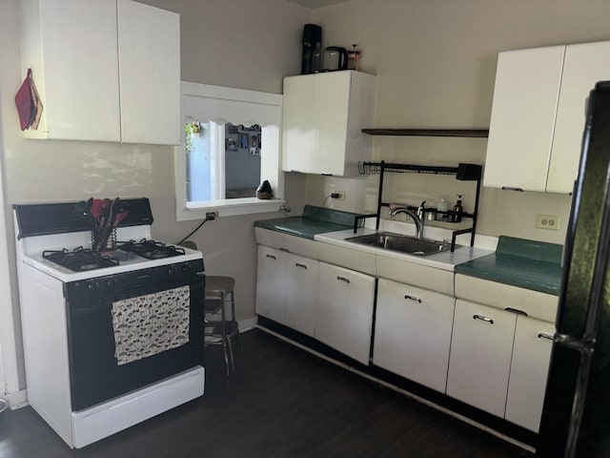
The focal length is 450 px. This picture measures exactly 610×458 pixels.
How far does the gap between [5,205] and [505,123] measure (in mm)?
2800

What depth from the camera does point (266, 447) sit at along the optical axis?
7.85 feet

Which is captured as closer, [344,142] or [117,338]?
[117,338]

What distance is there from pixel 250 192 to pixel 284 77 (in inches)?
69.0

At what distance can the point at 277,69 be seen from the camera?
3.73m

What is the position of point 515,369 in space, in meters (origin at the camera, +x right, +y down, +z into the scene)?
(1.11, 0.74, 2.39)

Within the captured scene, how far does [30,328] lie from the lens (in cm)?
252

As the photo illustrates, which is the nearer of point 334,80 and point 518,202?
point 518,202

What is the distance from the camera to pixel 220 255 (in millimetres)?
3578

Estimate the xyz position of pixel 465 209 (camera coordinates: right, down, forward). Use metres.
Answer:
(1.10, -0.13, 3.10)

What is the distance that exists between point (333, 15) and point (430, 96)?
46.5 inches

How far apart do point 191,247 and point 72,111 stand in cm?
123

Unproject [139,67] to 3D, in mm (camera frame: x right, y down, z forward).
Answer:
(-930, -909, 2551)

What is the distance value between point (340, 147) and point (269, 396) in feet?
5.99

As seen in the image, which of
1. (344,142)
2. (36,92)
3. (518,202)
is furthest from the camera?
(344,142)

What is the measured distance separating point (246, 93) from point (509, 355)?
255 cm

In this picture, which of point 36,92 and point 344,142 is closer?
point 36,92

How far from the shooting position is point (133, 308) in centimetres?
236

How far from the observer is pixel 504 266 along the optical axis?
257 centimetres

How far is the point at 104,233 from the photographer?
2.60m

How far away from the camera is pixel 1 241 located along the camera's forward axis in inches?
99.3

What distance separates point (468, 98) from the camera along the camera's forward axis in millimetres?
3012

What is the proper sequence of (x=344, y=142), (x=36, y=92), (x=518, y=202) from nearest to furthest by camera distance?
(x=36, y=92) → (x=518, y=202) → (x=344, y=142)
